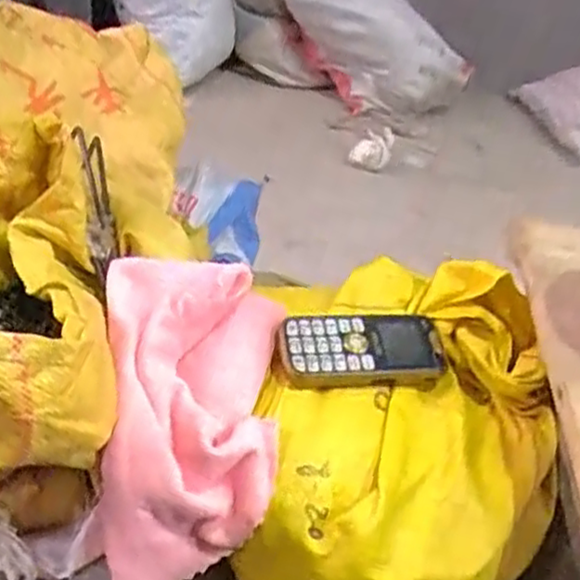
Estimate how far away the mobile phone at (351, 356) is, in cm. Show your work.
Edges: (278, 353), (441, 347)
True size across the line of sight ≈ 12.4 cm
Apparent size = sqrt((441 - 278)^2 + (353 - 347)^2) = 163 px
Focal length ≈ 700 px
Depth = focal length * true size / apparent size = 700 * 12.4 / 163 = 53.3 cm
